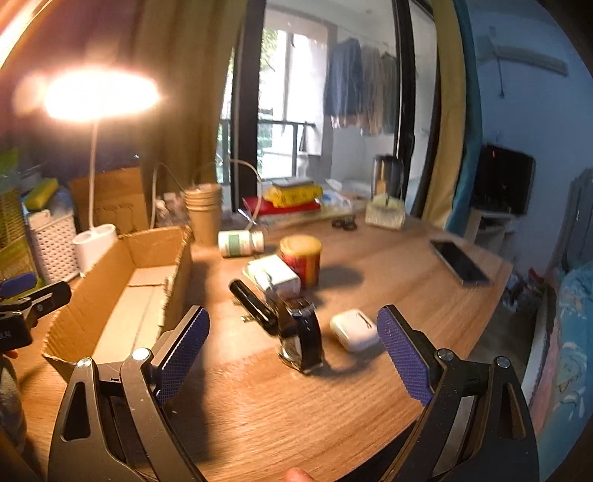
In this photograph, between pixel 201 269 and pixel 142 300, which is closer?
pixel 142 300

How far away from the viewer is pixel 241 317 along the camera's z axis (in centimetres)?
25.7

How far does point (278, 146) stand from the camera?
240.8 centimetres

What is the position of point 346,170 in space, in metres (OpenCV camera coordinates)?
(0.610, -0.822, 2.473)

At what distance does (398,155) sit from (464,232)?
0.539 m

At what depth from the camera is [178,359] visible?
2.90 inches

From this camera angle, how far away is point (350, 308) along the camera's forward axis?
0.908 ft

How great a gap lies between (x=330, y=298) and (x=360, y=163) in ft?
8.321

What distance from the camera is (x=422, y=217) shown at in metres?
1.076

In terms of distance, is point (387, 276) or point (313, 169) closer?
point (387, 276)

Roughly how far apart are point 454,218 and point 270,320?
104.8 centimetres

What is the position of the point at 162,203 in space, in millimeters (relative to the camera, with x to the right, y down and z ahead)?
(-230, -70, 354)

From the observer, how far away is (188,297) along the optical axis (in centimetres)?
27.9

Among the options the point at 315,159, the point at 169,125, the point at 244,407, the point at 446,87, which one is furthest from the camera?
the point at 315,159

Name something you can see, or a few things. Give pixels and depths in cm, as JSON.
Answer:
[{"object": "white earbud case", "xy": [354, 331], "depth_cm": 21.5}, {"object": "white bottle", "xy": [240, 243], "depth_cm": 37.7}, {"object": "wooden tabletop", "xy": [297, 408], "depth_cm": 15.7}, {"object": "wristwatch", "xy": [301, 341], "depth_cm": 17.8}, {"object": "white packet", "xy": [272, 278], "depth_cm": 26.2}, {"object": "phone", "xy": [460, 261], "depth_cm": 35.5}]

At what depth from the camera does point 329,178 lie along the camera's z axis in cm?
243.2

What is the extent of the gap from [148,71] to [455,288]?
72.4 cm

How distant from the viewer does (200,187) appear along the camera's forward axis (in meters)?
0.421
